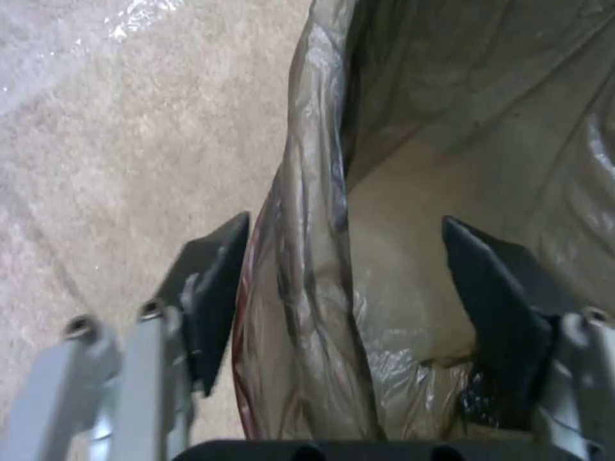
camera to pixel (x=47, y=137) distance pls
(1) 1285mm
(2) 277mm
(3) 597mm
(4) 129mm

2

camera to pixel (x=248, y=155) distance pls
(1) 135mm
(2) 525mm
(3) 212mm
(4) 334mm

4

camera to pixel (x=221, y=105) distance pls
(1) 182mm
(2) 337mm

2

camera to pixel (x=70, y=22) distance pls
(1) 309mm
(2) 550mm
(3) 979mm

1

camera to pixel (x=27, y=153) distance pls
(1) 147mm
(2) 269mm

2

